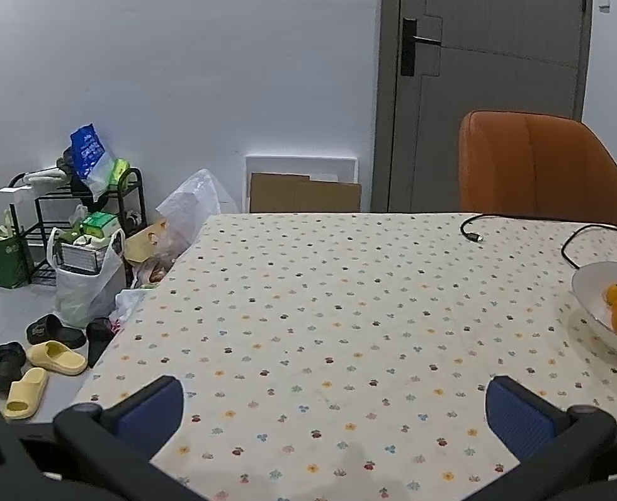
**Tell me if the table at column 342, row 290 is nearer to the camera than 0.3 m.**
No

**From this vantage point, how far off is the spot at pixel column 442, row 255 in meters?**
0.581 m

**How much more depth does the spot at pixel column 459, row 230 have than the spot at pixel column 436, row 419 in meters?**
0.338 m

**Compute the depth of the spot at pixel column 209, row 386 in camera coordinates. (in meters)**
0.361 m

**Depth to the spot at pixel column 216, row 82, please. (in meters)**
1.807 m

